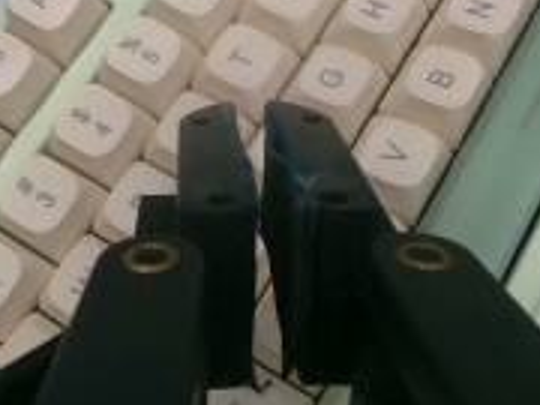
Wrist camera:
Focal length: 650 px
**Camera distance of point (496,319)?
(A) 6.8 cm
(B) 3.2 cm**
A

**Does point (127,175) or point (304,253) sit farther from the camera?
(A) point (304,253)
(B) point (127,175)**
B

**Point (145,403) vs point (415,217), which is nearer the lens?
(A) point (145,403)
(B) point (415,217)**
A

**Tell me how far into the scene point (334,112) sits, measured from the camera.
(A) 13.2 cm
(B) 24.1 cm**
A

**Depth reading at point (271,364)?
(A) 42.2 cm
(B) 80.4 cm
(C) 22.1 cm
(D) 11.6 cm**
D

